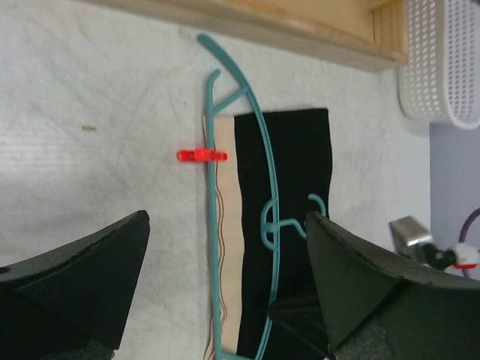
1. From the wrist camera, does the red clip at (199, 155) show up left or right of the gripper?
Looks like left.
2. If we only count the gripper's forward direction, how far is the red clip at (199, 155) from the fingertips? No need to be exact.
Looks like 12 cm.
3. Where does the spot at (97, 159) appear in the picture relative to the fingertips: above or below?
In the picture, the spot at (97, 159) is above the fingertips.
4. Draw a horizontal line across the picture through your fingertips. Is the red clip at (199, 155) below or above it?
The red clip at (199, 155) appears above the fingertips in the picture.
